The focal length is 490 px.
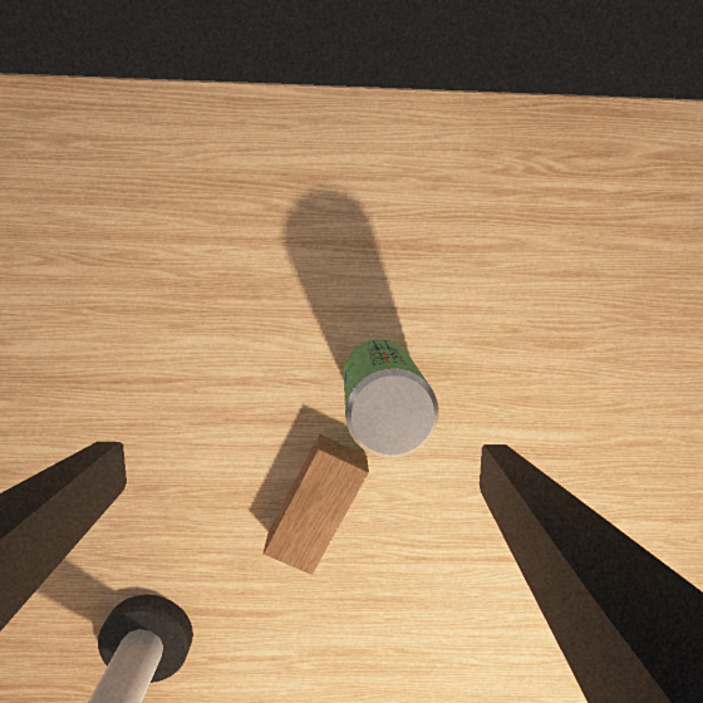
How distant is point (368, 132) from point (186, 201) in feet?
0.55

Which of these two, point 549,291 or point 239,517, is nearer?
point 549,291

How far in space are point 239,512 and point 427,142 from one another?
388 mm

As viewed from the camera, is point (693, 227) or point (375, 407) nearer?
point (375, 407)

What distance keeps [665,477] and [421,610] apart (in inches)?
11.14

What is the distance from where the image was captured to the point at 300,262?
439mm

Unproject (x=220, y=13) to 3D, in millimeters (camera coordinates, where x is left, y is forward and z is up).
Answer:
(277, 1035, 714)

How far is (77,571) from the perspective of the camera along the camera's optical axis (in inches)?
19.44

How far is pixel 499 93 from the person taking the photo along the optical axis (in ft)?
1.36

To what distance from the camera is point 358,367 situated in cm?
38.0

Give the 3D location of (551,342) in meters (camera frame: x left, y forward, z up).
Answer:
(-0.188, 0.460, 0.009)

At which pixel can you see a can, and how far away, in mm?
[388,401], 339 mm

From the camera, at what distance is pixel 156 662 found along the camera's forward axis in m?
0.47

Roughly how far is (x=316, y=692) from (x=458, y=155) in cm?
56.4

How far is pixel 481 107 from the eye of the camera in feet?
1.37

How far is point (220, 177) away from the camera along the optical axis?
16.63 inches

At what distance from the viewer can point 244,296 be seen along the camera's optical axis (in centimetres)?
44.3

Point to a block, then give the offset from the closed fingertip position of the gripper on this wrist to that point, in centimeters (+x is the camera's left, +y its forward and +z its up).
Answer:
[316,505], offset (1.9, 31.5, -11.0)
